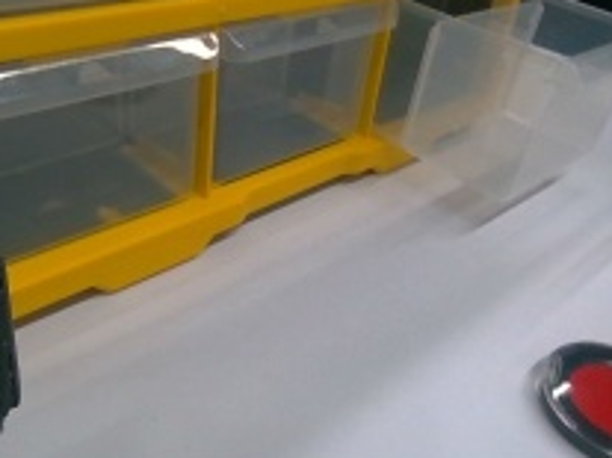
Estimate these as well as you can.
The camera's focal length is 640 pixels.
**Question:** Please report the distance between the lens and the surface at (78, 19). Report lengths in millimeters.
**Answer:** 214 millimeters

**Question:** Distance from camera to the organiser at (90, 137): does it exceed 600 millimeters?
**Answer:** No

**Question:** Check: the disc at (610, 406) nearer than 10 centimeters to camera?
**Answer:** No

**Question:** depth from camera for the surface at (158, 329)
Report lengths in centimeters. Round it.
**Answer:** 27 centimeters

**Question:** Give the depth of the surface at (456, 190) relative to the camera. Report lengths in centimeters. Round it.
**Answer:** 40 centimeters

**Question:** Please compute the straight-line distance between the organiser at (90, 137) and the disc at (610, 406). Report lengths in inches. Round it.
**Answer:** 9 inches

